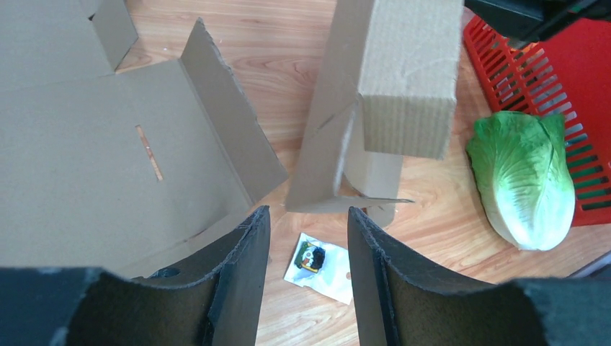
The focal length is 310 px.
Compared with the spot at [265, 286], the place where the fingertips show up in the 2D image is higher.
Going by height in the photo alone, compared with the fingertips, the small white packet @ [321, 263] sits lower.
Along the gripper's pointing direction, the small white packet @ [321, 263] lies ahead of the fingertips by 4.6 centimetres.
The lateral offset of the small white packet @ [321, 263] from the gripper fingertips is 1.2 centimetres right.
